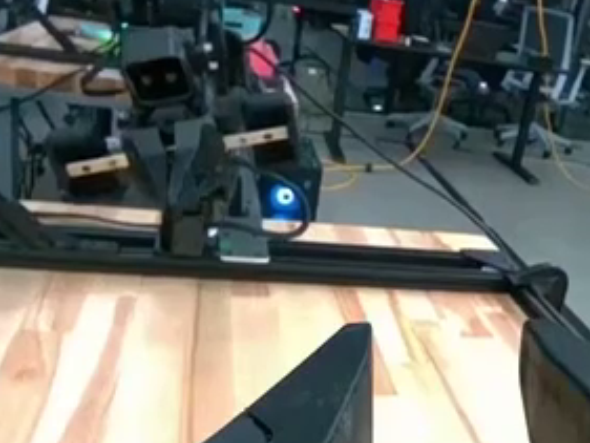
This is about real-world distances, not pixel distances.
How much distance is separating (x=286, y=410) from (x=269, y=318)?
0.58m

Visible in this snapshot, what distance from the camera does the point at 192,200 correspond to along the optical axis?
523mm

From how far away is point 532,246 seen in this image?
3.38 m

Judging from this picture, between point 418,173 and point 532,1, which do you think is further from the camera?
point 532,1

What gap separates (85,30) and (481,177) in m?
3.02

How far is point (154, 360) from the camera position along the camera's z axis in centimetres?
57.2

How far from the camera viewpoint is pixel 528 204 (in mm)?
4044

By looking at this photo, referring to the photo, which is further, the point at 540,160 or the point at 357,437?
the point at 540,160

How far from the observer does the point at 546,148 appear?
504.4 cm

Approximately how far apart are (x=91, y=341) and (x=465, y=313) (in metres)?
0.36

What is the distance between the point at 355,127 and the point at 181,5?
4.38 meters

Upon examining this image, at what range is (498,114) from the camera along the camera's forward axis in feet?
16.07

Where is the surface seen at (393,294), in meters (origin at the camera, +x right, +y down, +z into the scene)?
(0.108, 0.080, 0.734)

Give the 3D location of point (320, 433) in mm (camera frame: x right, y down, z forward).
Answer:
(3, 22, 71)

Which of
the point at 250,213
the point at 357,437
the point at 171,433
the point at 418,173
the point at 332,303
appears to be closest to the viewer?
the point at 357,437

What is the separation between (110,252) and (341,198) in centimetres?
288.6

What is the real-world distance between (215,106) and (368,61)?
170.85 inches

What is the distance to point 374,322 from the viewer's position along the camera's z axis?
2.204 feet

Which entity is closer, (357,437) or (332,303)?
(357,437)

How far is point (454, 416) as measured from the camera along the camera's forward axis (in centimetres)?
53.2

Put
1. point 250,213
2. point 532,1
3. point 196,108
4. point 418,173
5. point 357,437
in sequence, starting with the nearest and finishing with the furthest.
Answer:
point 357,437 → point 196,108 → point 250,213 → point 418,173 → point 532,1

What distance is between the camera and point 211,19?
1.873ft

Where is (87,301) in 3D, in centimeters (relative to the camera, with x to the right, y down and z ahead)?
(-18.5, 7.3, 65.4)
